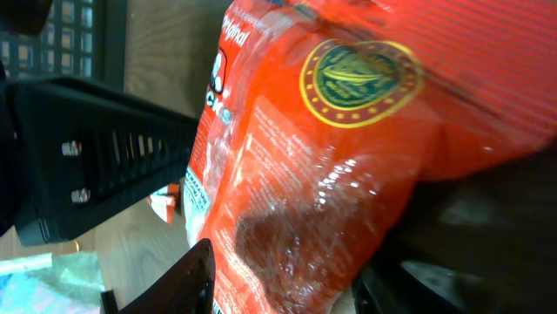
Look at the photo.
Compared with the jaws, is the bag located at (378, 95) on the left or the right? Right.
